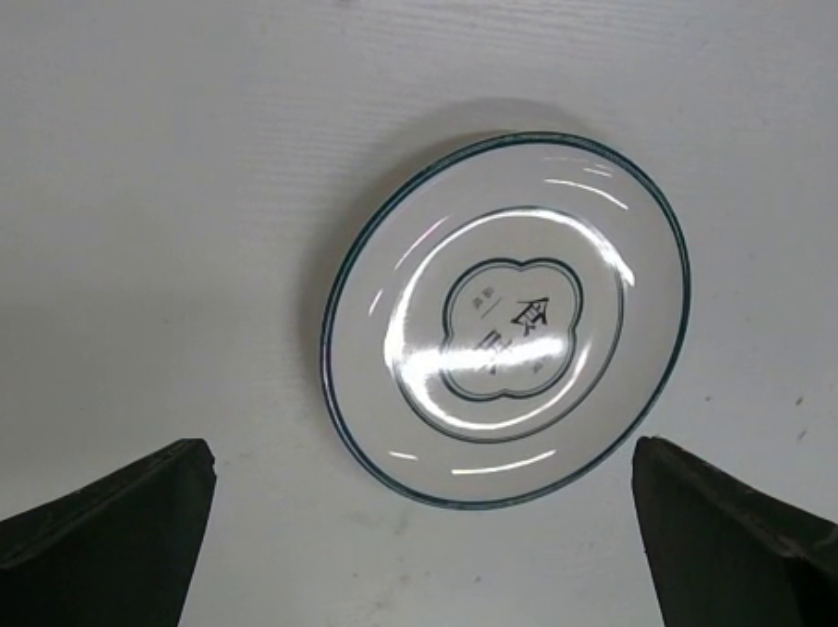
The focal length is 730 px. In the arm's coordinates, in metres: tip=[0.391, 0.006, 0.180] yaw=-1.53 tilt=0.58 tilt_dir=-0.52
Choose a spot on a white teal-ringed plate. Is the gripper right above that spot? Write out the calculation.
White teal-ringed plate: pixel (507, 307)
Where the gripper would land: (295, 265)
Gap right in the picture ≈ 0.093 m
Gap up in the picture ≈ -0.028 m
Picture right, in the arm's axes = (cos(yaw), sin(yaw)) = (cos(-1.53), sin(-1.53)) = (0.041, -0.999)
Picture up, in the arm's axes = (-sin(yaw), cos(yaw)) = (0.999, 0.041)
Move = gap right × picture right + gap up × picture up = 0.093 × (0.041, -0.999) + (-0.028) × (0.999, 0.041) = (-0.024, -0.094) m
Target = tip + move = (0.391, 0.006) + (-0.024, -0.094) = (0.367, -0.088) m
Distance to move = √((-0.024)² + (-0.094)²) = 0.097 m
Lined up (within 0.02 m)? 0.097 ≥ 0.02, so no
